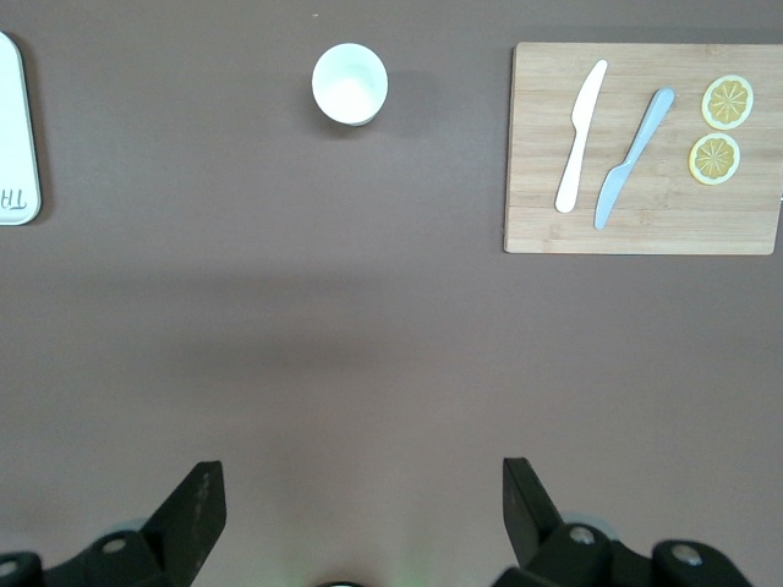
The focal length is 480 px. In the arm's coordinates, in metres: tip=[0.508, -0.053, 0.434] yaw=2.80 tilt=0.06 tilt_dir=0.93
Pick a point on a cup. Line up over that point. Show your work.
Cup: pixel (349, 73)
Going straight down, the gripper lands at: (388, 282)
Offset right in the picture ≈ -0.035 m
Offset up in the picture ≈ 0.231 m
Picture right, in the arm's axes = (cos(yaw), sin(yaw)) = (cos(2.80), sin(2.80)) = (-0.942, 0.335)
Picture up, in the arm's axes = (-sin(yaw), cos(yaw)) = (-0.335, -0.942)
Move = offset right × picture right + offset up × picture up = -0.035 × (-0.942, 0.335) + 0.231 × (-0.335, -0.942) = (-0.044, -0.229) m
New position = tip + move = (0.508, -0.053) + (-0.044, -0.229) = (0.464, -0.282) m
Distance to move = √((-0.044)² + (-0.229)²) = 0.233 m
Lined up to begin with (within 0.02 m)? 0.233 ≥ 0.02, so no
